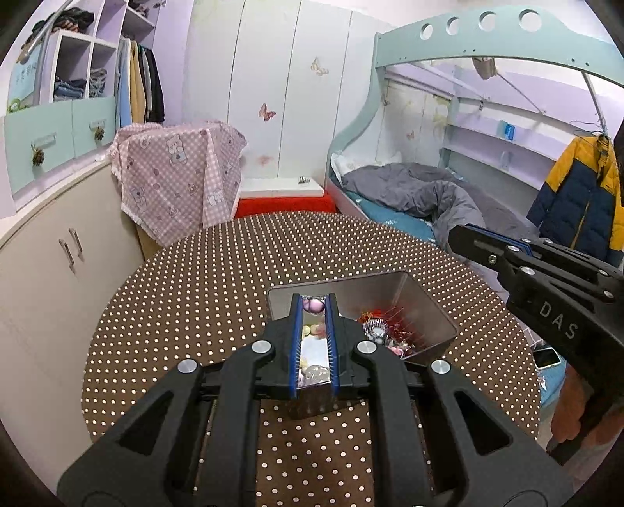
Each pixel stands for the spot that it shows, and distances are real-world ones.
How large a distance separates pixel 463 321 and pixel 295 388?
0.926 ft

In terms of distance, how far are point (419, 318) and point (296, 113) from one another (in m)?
1.668

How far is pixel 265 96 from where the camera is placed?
1420mm

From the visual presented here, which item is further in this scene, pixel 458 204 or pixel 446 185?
pixel 446 185

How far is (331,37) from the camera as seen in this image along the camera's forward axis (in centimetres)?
126.6

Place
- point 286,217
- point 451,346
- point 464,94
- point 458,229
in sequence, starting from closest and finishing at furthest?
point 458,229 < point 451,346 < point 286,217 < point 464,94

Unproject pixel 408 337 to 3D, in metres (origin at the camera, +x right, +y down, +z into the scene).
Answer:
(0.098, 0.100, 0.222)

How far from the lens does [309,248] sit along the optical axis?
372mm

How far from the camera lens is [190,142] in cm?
84.2

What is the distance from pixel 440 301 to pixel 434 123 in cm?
209.0

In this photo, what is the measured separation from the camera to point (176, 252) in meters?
0.325

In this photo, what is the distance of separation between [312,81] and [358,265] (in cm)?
159.4

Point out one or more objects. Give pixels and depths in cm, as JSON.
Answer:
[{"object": "rectangular metal tin", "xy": [413, 300], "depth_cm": 21.8}]

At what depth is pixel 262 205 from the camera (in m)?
1.468

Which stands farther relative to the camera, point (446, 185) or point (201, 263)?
point (446, 185)

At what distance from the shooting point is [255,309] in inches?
10.08

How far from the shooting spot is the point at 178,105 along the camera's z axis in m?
1.207

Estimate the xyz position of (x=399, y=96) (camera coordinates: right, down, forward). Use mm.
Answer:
(700, -1174, 1607)
